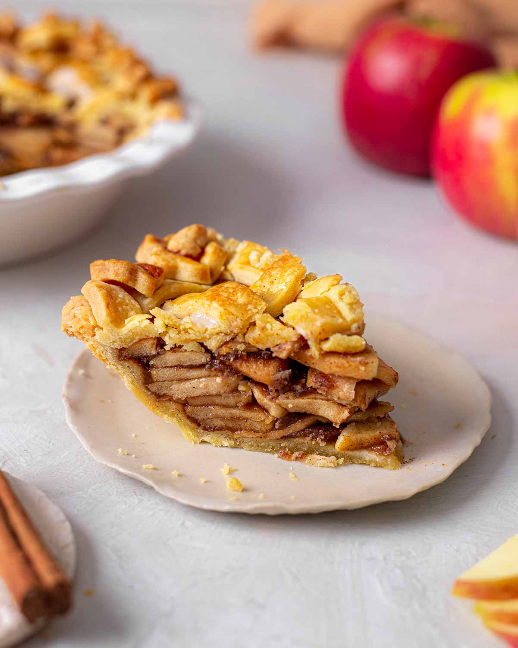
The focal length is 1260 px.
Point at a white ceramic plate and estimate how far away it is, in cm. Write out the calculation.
Pixel: (419, 416)
Edge pixels: (86, 448), (490, 419)
Size in pixels = √((490 − 86)² + (448 − 419)²) = 405 px
True size ≈ 14.0 cm
Distance = focal length × true size ÷ size in pixels = 1260 × 14.0 ÷ 405 = 43.6 cm
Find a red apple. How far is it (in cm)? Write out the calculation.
Pixel: (403, 88)
Edge pixels: (368, 158), (435, 23)
Size in pixels = √((435 − 368)² + (158 − 23)²) = 151 px
True size ≈ 7.8 cm
Distance = focal length × true size ÷ size in pixels = 1260 × 7.8 ÷ 151 = 65.1 cm
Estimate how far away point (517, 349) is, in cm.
52.2
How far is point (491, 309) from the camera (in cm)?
55.6
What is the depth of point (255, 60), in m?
0.878
